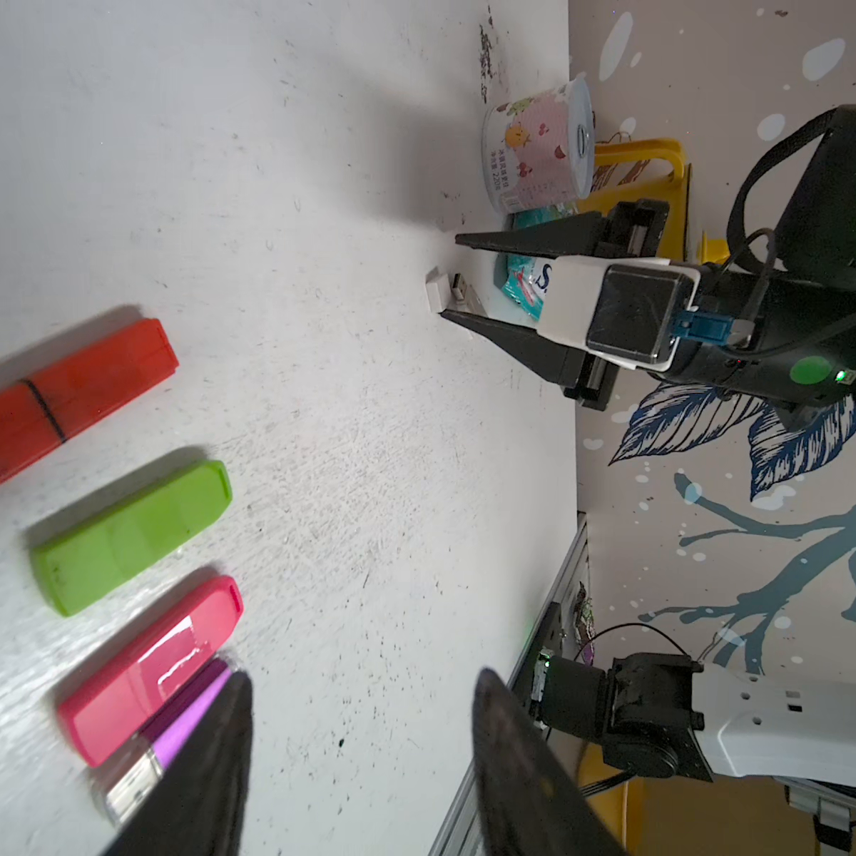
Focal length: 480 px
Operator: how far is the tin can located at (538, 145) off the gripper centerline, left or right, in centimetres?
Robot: My estimate is 12.4 centimetres to the right.
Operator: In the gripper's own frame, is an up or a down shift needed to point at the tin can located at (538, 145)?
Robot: Go up.
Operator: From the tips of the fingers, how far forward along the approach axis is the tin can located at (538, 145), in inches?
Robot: Roughly 12.4 inches ahead of the tips.
